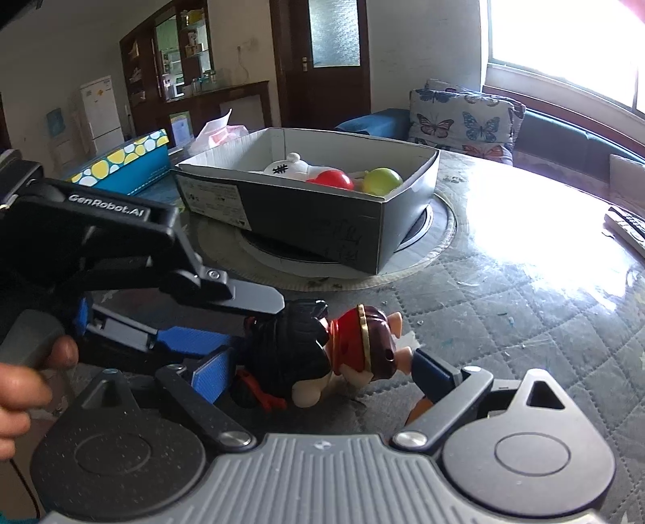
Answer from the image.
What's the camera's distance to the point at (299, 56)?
approx. 209.9 cm
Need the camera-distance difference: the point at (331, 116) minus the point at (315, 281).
approx. 201.0 cm
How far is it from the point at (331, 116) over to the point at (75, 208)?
approx. 256.8 cm
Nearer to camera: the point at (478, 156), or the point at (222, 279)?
the point at (222, 279)
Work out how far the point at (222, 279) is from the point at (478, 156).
approx. 156.8 cm
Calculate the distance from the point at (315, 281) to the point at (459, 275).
approx. 12.8 cm
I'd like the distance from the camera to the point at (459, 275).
approx. 24.7 cm
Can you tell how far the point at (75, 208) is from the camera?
approx. 8.1 cm
